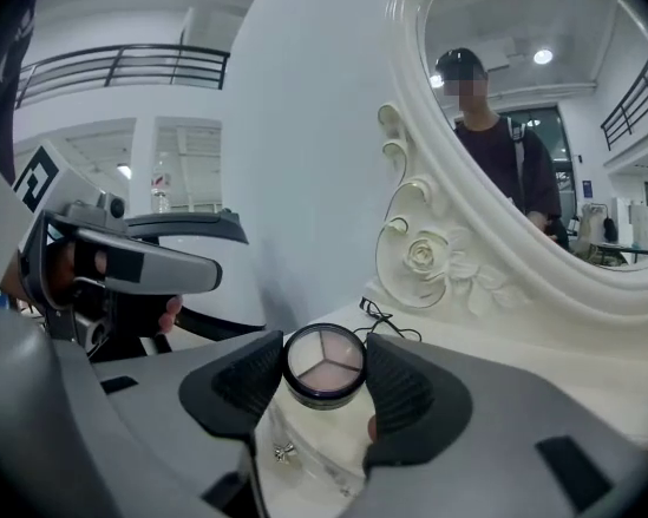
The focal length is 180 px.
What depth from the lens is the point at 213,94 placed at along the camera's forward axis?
144.8 cm

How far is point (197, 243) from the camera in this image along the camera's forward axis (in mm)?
390

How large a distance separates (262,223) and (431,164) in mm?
738

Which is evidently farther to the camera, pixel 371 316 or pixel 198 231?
pixel 198 231

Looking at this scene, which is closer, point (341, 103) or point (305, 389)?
point (305, 389)

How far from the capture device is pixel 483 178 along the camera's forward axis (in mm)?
146

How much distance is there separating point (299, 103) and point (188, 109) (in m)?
2.12

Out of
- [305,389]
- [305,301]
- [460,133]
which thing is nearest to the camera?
[305,389]

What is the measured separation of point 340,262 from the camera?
0.42 meters

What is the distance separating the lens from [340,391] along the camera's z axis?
79mm

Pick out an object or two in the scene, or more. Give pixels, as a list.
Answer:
- compact (324, 365)
- small glittering knob (285, 452)

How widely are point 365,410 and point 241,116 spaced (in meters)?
1.51

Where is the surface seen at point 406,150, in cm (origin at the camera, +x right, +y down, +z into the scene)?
(11.7, -15.2, 21.3)

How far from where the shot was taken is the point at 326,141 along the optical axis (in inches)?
14.95

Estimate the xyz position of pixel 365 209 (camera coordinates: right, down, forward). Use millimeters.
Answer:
(82, -98, 339)

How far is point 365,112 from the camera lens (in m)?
0.28

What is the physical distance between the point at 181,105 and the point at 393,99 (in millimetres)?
2552

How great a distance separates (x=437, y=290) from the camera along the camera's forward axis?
0.721 ft
